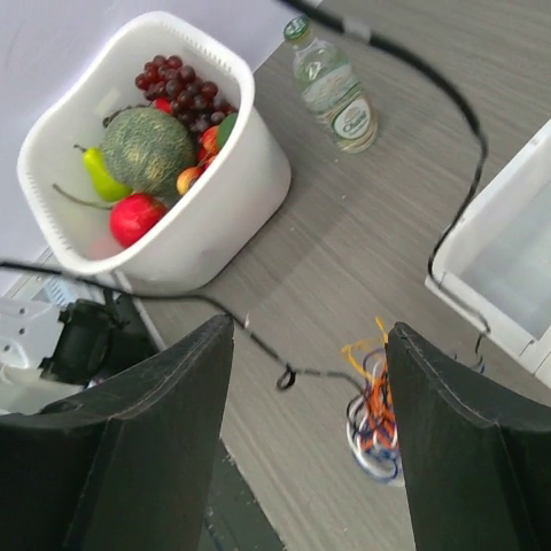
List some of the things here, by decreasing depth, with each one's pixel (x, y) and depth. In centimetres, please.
1. red grape bunch: [175, 87]; 58.0 cm
2. red apple: [133, 216]; 57.2 cm
3. green melon: [146, 149]; 55.7 cm
4. white compartment box: [249, 180]; 48.5 cm
5. clear glass bottle: [326, 80]; 45.5 cm

